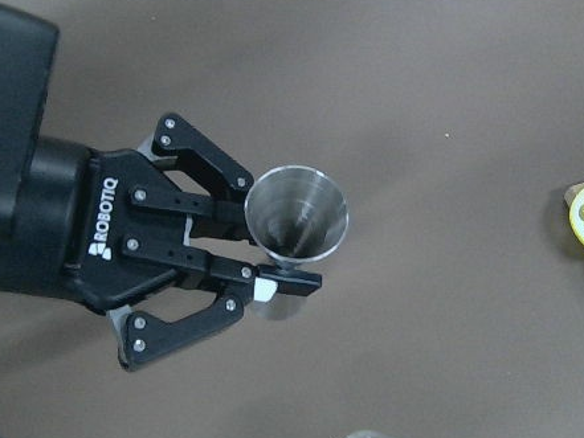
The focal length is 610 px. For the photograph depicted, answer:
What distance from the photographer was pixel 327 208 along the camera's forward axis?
1.018 ft

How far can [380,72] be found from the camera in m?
0.513

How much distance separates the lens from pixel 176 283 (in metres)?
0.293

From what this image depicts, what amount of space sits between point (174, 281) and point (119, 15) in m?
0.352

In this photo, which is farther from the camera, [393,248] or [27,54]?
[393,248]

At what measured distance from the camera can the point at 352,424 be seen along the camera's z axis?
1.361 feet

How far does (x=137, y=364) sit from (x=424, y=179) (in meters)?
0.283

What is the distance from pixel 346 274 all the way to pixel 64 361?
0.701 ft

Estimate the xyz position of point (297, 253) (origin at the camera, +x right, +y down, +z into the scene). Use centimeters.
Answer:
(0.3, 1.8, 32.6)

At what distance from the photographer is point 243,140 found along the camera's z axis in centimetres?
50.0

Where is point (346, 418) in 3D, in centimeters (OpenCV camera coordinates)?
(3.7, 13.7, 41.7)

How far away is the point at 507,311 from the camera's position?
0.433 meters

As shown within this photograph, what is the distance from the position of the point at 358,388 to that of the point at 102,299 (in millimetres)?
218

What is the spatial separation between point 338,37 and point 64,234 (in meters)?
0.344

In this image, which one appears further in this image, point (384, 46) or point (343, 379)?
point (384, 46)

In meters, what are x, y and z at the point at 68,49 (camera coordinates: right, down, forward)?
(-0.195, -0.148, 0.546)

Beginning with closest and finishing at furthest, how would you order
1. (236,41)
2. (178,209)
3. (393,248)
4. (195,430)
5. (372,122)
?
(178,209) → (195,430) → (393,248) → (372,122) → (236,41)

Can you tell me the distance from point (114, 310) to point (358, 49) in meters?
0.339

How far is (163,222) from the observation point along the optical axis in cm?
28.8

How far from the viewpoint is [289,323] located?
0.443m

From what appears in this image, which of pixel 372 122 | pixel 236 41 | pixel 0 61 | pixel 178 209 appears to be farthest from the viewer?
pixel 236 41

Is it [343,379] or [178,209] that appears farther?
[343,379]

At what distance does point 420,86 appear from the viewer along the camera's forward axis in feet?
1.656
